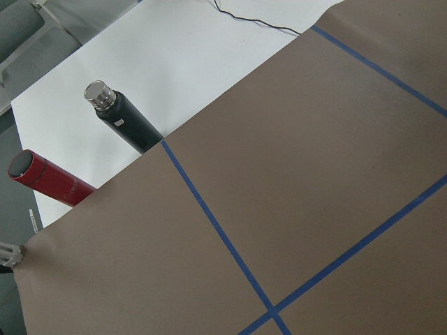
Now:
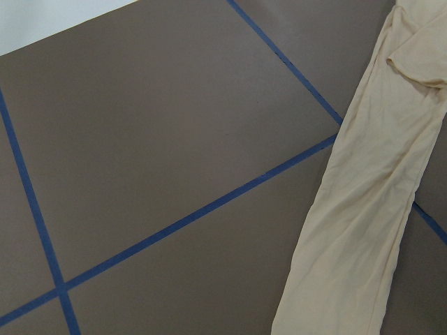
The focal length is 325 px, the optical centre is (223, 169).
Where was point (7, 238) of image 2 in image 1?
[220, 276]
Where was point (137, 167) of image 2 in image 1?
[304, 208]
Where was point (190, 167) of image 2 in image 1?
[348, 201]
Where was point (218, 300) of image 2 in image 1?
[406, 311]
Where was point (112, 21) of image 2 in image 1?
[245, 89]
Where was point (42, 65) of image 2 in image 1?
[203, 137]
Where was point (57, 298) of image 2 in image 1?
[272, 319]
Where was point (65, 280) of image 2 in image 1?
[273, 304]
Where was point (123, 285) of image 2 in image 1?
[321, 304]
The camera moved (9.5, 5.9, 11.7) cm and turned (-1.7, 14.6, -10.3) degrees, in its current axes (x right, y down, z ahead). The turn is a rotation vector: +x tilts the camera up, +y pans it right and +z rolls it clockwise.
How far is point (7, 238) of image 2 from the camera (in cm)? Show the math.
Match in image 1: (220, 276)
Lens distortion: small
Without the rotation = (220, 276) rotated by (1.7, -14.6, 10.3) degrees = (117, 260)
Shift in x = 117 - 7 = 110 px
Pixels from centre = 117 - 223 = -106 px
Depth = (focal length * move right - pixels from centre * move ahead) / shift = (325 * 9.5 - (-106) * 11.7) / 110 = (3087.5 - (-1240.2)) / 110 = 4327.7 / 110 = 39.3 cm
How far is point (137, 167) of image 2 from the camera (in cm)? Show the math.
Match in image 1: (304, 208)
Lens distortion: small
Without the rotation = (304, 208) rotated by (1.7, -14.6, 10.3) degrees = (213, 203)
Shift in x = 213 - 137 = 76 px
Pixels from centre = 213 - 223 = -10 px
Depth = (focal length * move right - pixels from centre * move ahead) / shift = (325 * 9.5 - (-10) * 11.7) / 76 = (3087.5 - (-117)) / 76 = 3204.5 / 76 = 42.2 cm
